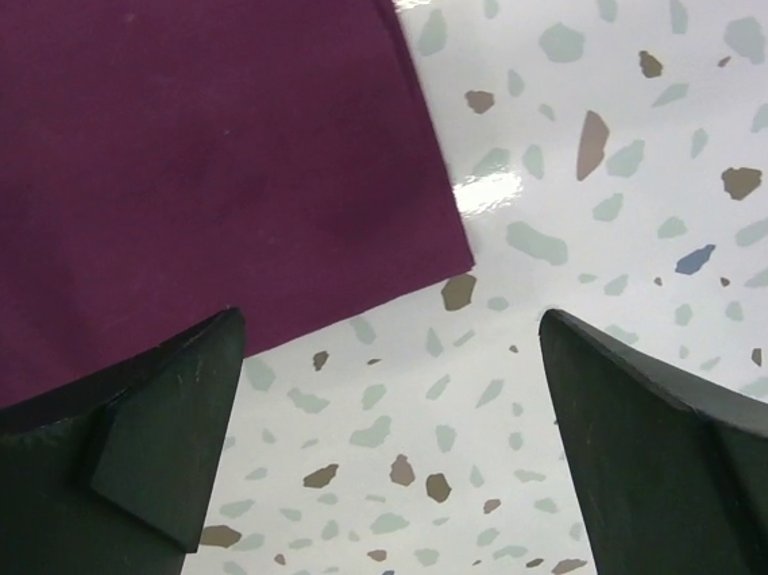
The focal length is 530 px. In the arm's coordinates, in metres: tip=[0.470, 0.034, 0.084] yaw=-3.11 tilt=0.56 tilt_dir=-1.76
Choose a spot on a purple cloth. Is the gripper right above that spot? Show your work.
Purple cloth: pixel (195, 135)
Going straight down, the gripper lands at: (370, 249)
Offset right in the picture ≈ -0.062 m
Offset up in the picture ≈ 0.047 m
Picture right, in the arm's axes = (cos(yaw), sin(yaw)) = (cos(-3.11), sin(-3.11)) = (-1.000, -0.032)
Picture up, in the arm's axes = (-sin(yaw), cos(yaw)) = (0.032, -1.000)
Move = offset right · picture right + offset up · picture up = -0.062 · (-1.000, -0.032) + 0.047 · (0.032, -1.000) = (0.064, -0.045) m
Target = tip + move = (0.470, 0.034) + (0.064, -0.045) = (0.534, -0.011) m
Distance to move = √(0.064² + (-0.045)²) = 0.078 m
Lined up (within 0.02 m)? 0.078 ≥ 0.02, so no
